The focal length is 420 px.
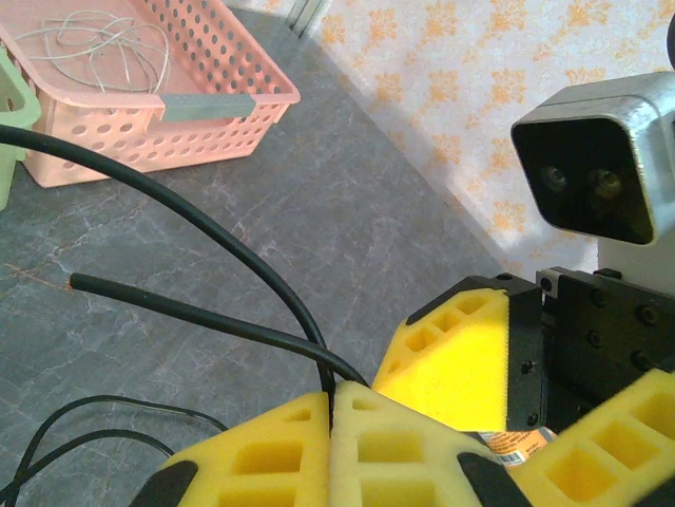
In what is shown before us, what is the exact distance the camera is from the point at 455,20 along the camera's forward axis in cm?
59.6

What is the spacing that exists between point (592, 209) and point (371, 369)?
24.7 centimetres

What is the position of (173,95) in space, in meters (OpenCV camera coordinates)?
(-0.102, -0.101, 0.263)

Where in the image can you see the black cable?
(190, 313)

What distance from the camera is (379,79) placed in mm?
688

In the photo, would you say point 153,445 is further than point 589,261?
No

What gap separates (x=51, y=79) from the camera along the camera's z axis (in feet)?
1.053

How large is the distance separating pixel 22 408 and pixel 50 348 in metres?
0.032

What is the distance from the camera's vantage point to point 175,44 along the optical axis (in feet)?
1.402

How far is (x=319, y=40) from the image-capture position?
2.380ft

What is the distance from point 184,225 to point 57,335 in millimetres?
120

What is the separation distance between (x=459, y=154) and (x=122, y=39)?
47.8 cm

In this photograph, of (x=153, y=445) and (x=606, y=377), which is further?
(x=153, y=445)

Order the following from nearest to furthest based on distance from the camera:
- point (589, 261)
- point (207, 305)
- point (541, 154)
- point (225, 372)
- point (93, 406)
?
point (541, 154), point (93, 406), point (225, 372), point (207, 305), point (589, 261)

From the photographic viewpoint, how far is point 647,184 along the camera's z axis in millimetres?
103

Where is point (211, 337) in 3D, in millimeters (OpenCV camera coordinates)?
(-80, 55, 275)

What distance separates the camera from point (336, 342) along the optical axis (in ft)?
1.098

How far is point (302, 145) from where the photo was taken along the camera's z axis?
48.4cm
